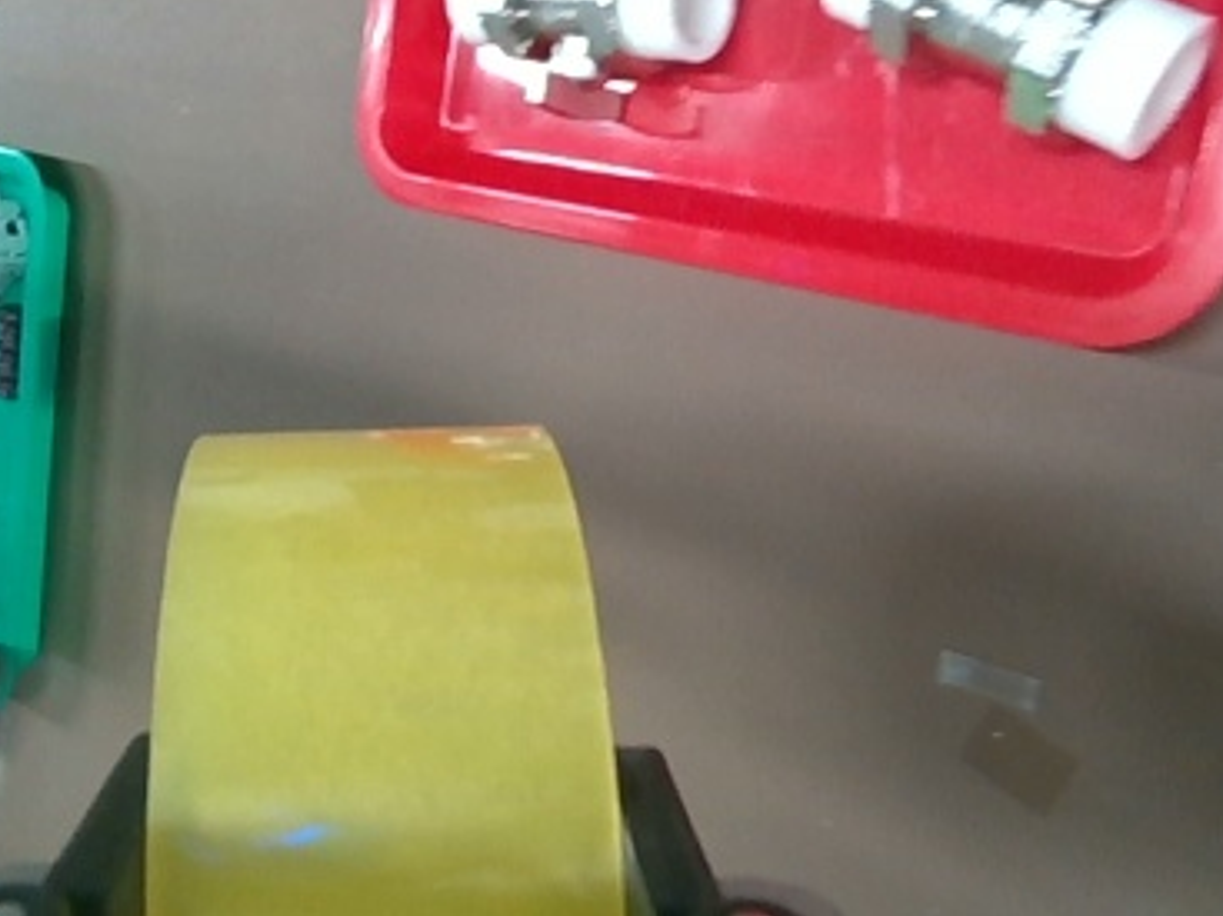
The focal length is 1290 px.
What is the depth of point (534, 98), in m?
0.468
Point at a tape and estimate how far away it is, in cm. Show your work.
Position in the image: (388, 884)
Opposite edges: (154, 782), (614, 782)
Size in the image = 614 - 154 = 460 px
Real size ≈ 4.7 cm
Depth = focal length · real size / size in the image = 1290 · 4.7 / 460 = 13.2 cm
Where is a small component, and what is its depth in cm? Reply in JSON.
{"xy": [1098, 54], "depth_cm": 33.1}
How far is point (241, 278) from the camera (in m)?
0.635
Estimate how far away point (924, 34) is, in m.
0.363
